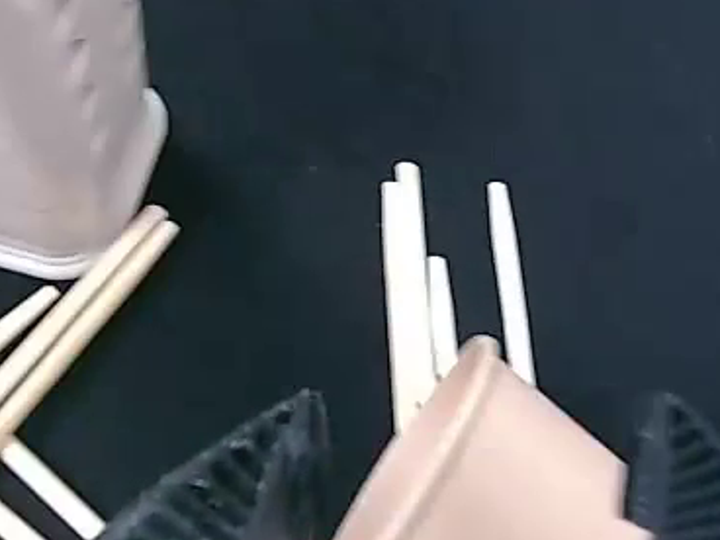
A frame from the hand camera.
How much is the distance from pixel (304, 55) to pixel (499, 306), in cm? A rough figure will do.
10 cm
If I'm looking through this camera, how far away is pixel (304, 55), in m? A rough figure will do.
0.29 m
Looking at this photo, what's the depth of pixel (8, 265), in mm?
251 mm
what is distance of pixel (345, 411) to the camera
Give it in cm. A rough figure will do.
25 cm
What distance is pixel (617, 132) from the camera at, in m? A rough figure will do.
0.29 m
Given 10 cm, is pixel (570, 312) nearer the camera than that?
no
